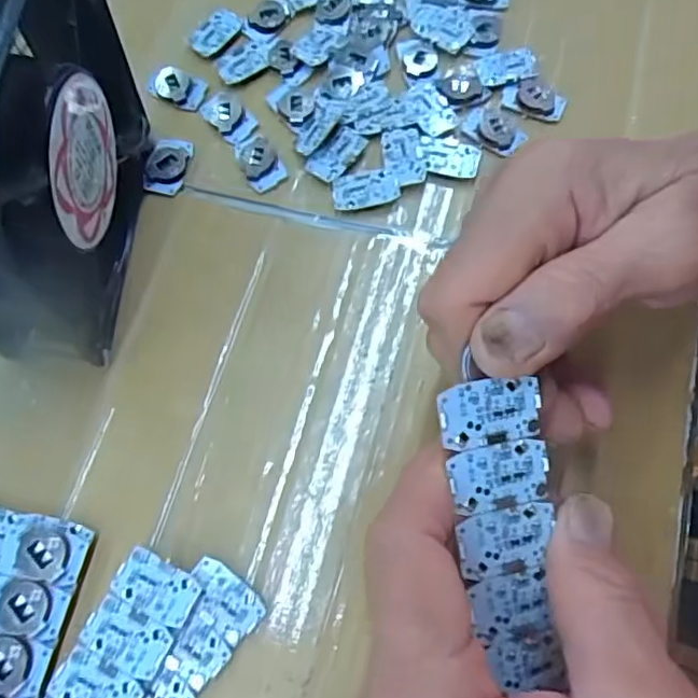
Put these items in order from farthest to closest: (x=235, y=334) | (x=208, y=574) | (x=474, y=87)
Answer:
1. (x=474, y=87)
2. (x=235, y=334)
3. (x=208, y=574)

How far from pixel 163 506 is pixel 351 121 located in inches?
7.51

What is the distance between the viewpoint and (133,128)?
0.268 meters

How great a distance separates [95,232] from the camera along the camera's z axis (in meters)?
0.228

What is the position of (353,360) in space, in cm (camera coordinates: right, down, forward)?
(0.2, 0.5, 25.5)

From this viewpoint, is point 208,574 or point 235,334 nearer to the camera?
point 208,574

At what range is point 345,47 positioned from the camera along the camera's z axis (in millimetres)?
302

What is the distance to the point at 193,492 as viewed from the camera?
0.772 ft

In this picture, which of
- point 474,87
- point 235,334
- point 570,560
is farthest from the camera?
point 474,87

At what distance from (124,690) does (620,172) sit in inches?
8.83

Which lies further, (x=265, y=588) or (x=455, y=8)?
(x=455, y=8)

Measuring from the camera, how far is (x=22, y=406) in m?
0.255

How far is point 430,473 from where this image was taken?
0.541 ft

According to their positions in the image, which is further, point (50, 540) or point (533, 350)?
point (50, 540)

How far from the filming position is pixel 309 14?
1.027 feet

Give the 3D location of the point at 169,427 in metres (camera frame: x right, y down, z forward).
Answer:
(-0.072, 0.031, 0.243)

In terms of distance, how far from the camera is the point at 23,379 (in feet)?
0.842

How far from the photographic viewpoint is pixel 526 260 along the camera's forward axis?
0.170m

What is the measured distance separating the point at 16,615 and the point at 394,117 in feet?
0.837

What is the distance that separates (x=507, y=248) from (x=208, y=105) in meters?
0.194

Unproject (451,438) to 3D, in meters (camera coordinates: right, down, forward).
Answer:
(0.028, 0.024, 0.165)

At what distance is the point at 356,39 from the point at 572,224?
0.619 ft
